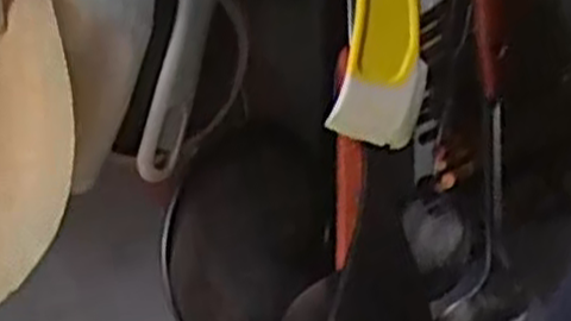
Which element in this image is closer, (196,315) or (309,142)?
(196,315)

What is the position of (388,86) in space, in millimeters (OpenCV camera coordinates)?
(58, -42, 550)

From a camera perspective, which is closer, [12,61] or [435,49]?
[12,61]

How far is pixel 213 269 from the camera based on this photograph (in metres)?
0.568

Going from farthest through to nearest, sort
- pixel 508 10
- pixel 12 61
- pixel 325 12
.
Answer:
pixel 325 12 > pixel 508 10 > pixel 12 61

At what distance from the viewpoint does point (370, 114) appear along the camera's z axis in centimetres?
54.4

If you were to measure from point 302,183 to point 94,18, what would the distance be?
316mm

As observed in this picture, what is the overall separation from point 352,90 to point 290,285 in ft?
0.463

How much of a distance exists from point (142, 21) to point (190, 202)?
0.145m

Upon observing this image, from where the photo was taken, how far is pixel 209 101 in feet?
1.759

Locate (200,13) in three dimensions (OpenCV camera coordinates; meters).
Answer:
(-0.044, -0.075, 0.485)

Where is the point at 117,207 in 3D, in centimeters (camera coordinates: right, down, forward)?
(-11.8, 3.3, 65.4)

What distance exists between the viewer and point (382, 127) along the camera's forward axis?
548 millimetres

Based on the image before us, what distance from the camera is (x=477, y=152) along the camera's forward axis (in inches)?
23.62

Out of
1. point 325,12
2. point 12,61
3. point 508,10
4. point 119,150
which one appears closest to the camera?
point 12,61

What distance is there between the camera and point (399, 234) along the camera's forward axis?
0.590 m

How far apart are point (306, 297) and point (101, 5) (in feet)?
0.791

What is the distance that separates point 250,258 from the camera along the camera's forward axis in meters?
0.598

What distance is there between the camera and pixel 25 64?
0.424m

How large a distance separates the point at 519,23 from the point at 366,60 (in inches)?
4.52

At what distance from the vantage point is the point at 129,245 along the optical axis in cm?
68.3

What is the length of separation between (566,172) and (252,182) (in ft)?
0.864

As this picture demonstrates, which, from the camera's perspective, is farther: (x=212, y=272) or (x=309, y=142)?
(x=309, y=142)
